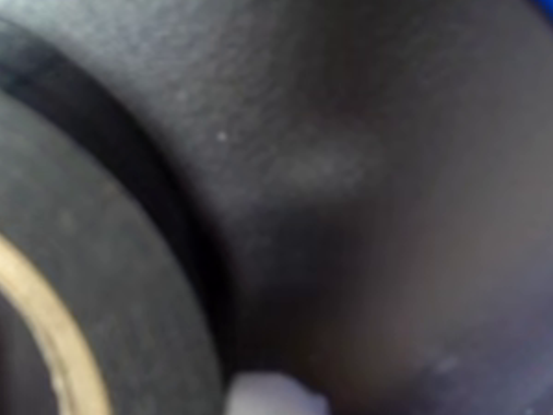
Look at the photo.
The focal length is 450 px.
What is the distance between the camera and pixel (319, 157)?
Pixel (319, 157) sits about 131 millimeters away.
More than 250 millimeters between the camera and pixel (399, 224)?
no
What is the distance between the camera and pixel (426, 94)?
About 136 millimeters from the camera.
